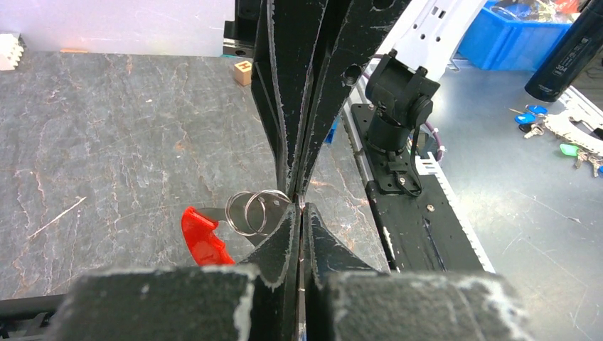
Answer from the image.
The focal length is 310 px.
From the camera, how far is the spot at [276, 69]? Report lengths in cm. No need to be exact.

12 centimeters

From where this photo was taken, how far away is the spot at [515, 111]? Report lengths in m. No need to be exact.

0.63 meters

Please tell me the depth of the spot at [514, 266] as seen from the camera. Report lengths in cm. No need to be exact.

39 centimeters

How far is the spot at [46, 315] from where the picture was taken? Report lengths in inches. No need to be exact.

10 inches

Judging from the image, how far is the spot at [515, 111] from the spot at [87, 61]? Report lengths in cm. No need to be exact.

84 centimeters

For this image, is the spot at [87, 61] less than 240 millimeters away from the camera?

no

